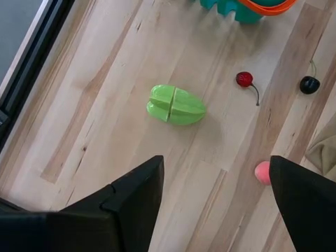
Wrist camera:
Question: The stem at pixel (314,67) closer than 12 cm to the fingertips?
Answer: no

